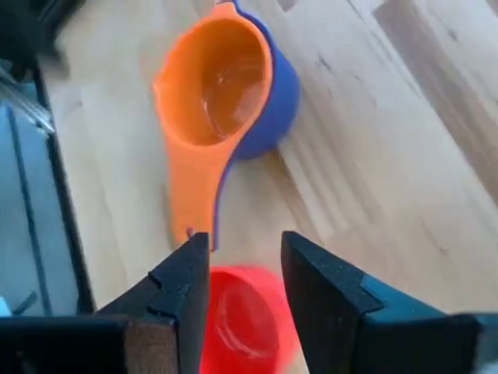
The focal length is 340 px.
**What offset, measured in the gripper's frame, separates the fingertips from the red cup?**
right by 1.2 cm; down by 11.9 cm; forward by 8.0 cm

